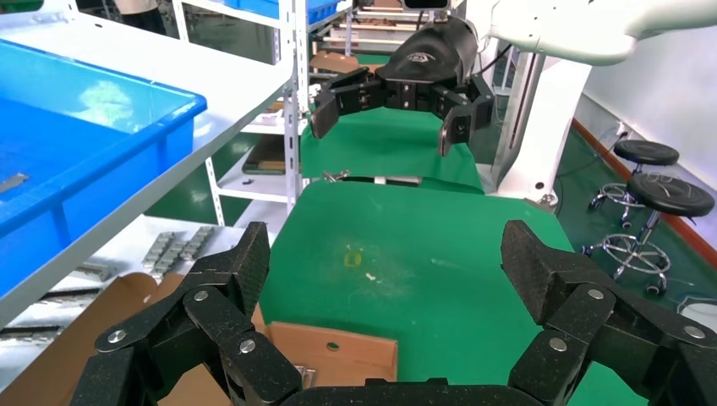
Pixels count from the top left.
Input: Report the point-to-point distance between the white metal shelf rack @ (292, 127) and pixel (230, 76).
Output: 162 mm
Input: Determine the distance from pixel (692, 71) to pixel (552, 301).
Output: 2946 mm
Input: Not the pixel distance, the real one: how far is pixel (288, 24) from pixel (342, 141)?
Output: 686 mm
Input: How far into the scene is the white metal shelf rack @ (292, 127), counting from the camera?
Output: 771 mm
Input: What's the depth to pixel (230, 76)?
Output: 656 mm
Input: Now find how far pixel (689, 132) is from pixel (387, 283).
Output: 2504 mm
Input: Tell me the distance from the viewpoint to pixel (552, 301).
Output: 123 mm
